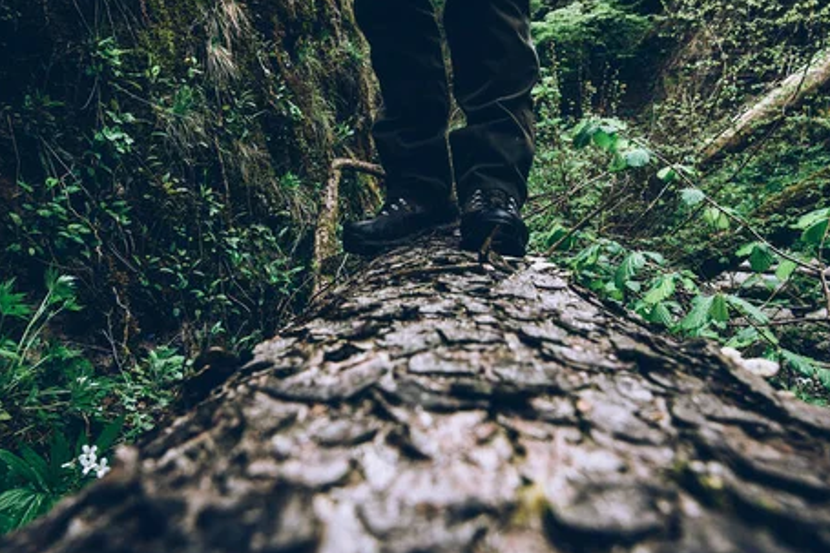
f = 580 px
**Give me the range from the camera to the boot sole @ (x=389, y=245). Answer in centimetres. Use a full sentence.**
The camera is separated from the boot sole @ (x=389, y=245) by 123.8 cm.

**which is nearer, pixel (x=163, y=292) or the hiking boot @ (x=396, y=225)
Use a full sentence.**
Measured from the camera, the closer of pixel (x=163, y=292) and the hiking boot @ (x=396, y=225) is the hiking boot @ (x=396, y=225).

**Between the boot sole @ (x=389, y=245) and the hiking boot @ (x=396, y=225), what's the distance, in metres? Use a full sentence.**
Taking depth into account, the boot sole @ (x=389, y=245) and the hiking boot @ (x=396, y=225) are 0.059 m apart.

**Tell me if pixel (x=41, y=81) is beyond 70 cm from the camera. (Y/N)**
Y

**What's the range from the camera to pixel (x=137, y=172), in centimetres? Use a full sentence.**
Pixel (x=137, y=172) has a depth from the camera of 156.8 cm.

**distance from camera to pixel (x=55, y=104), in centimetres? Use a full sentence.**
Pixel (x=55, y=104) appears at a camera distance of 144.2 cm.

